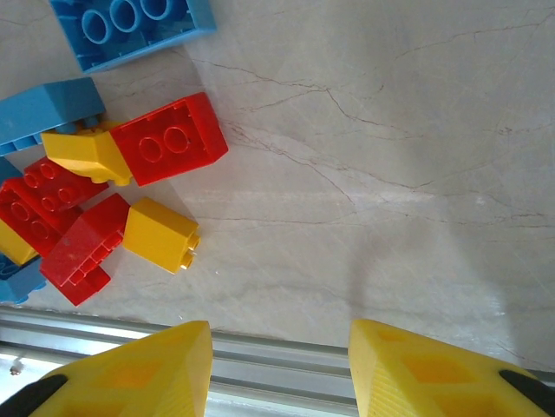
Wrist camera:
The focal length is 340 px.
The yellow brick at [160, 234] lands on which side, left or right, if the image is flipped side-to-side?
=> Right
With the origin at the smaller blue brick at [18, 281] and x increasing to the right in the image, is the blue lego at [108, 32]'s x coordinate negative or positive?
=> Positive
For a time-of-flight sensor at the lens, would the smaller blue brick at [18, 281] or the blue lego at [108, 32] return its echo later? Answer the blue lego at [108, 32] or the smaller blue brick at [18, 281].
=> The smaller blue brick
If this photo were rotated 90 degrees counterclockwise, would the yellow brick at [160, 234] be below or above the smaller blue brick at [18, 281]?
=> Above
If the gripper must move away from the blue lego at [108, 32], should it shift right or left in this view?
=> Right
